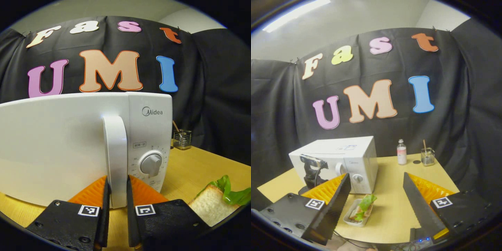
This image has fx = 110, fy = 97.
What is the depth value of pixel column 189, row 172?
29.2 cm.
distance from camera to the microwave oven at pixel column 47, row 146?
10.6 cm.
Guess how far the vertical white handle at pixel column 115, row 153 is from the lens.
10.1 cm.
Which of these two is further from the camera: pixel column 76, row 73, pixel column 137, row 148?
Pixel column 76, row 73.
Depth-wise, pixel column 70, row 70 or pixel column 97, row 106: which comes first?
Pixel column 97, row 106.
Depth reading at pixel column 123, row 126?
10.9 cm.
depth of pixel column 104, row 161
12.9 cm.
